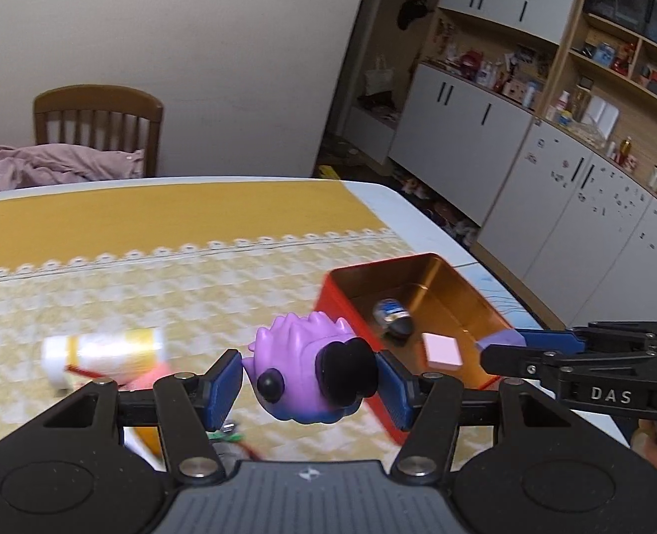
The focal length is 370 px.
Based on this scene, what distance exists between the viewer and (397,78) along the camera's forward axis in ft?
9.440

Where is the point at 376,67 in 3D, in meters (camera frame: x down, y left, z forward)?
(-1.731, -0.433, 2.894)

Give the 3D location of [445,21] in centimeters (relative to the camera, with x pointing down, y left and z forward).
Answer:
(-180.2, -89.0, 221.5)

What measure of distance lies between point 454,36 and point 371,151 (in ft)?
3.951

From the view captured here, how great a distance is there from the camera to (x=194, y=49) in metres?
0.986

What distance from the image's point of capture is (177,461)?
0.192ft

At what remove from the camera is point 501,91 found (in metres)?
2.136

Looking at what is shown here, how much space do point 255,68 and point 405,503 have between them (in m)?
1.333

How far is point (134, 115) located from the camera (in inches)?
34.73

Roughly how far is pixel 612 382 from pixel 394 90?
3271 millimetres

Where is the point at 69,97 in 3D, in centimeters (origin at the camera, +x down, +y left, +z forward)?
(-50.6, 75.5, 81.9)

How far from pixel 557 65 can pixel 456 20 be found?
958mm

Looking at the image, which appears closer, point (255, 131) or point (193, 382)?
point (193, 382)

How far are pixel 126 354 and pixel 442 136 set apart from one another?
2.495 metres

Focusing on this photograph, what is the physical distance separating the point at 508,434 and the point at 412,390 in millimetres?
43

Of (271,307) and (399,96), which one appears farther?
(399,96)

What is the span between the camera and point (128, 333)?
270mm

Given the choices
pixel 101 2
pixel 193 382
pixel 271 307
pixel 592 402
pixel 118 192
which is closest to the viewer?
pixel 193 382

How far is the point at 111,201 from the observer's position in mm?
472

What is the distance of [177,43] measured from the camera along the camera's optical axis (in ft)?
3.099

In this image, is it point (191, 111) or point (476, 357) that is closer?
point (476, 357)

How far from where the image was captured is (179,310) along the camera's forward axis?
0.363m

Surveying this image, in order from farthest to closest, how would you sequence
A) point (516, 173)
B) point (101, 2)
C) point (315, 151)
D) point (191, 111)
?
1. point (516, 173)
2. point (315, 151)
3. point (191, 111)
4. point (101, 2)
